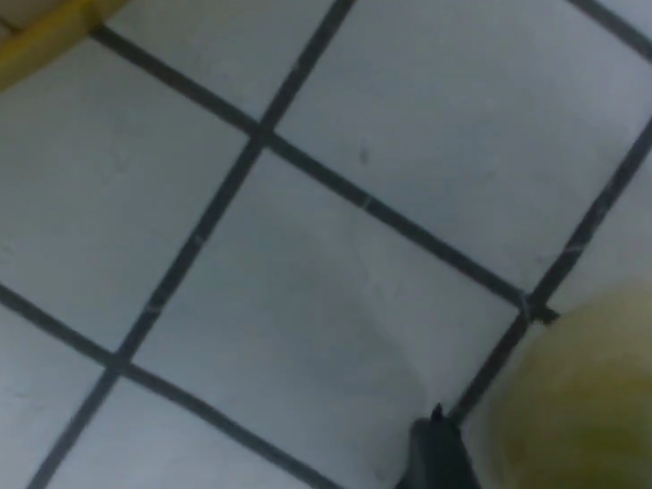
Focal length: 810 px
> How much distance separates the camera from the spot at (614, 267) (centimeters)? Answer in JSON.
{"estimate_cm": 13.4}
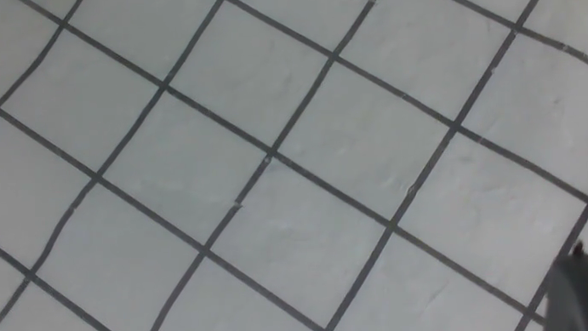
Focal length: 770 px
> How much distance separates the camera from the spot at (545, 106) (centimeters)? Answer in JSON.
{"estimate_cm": 25.4}
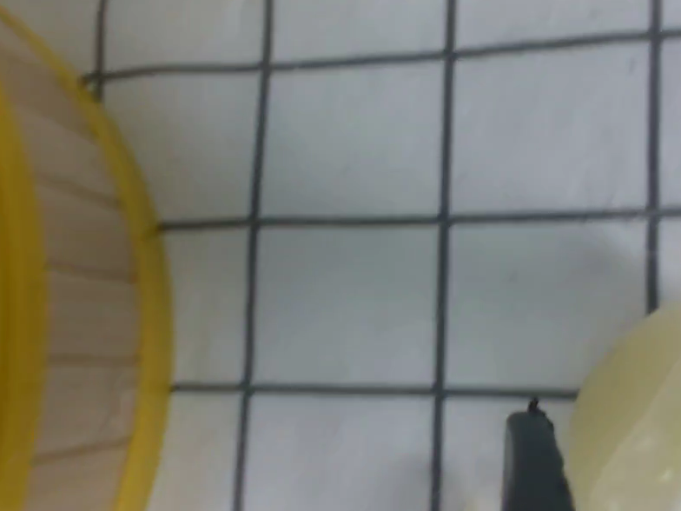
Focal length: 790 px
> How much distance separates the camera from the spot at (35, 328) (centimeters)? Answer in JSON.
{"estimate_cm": 15.9}
